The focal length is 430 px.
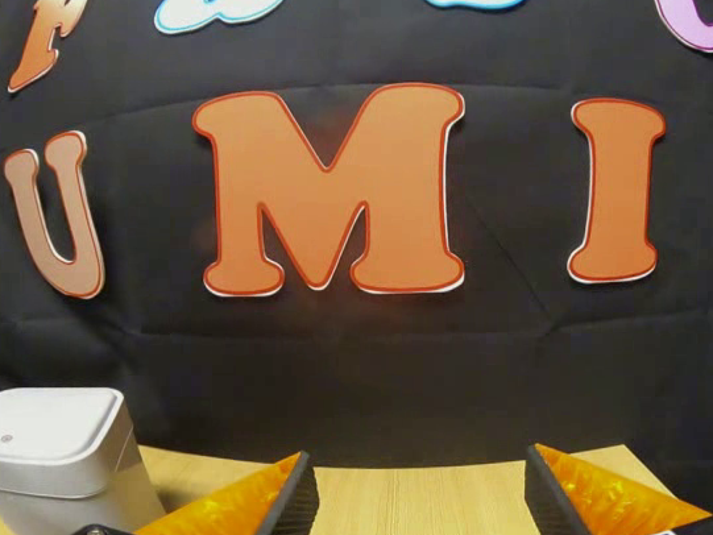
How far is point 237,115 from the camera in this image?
0.649 metres

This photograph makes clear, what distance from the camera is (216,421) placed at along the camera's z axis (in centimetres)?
79.9

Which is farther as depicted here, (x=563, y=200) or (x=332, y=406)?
(x=332, y=406)

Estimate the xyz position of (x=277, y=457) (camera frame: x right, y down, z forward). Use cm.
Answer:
(-17.7, 45.2, 81.5)

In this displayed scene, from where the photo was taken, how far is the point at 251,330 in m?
0.734

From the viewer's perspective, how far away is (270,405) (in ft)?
2.545

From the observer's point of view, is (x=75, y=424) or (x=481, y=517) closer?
(x=75, y=424)

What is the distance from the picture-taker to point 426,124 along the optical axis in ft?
2.093

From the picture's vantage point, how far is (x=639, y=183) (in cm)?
63.9

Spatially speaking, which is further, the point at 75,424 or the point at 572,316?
the point at 572,316

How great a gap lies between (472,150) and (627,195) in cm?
30.5

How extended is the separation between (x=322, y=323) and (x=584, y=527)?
654 mm

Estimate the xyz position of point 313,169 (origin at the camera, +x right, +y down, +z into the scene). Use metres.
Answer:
(-0.071, -0.176, 0.661)

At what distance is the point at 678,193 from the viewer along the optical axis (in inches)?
25.12

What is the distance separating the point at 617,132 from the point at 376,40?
458 millimetres

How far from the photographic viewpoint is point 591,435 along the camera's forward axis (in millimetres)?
764

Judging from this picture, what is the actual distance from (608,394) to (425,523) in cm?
47.3

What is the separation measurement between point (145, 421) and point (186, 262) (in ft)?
1.466

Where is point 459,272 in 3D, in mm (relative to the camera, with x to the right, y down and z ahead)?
(168, 8, 689)

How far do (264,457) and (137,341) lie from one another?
1.240 feet

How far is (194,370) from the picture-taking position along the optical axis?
770 millimetres
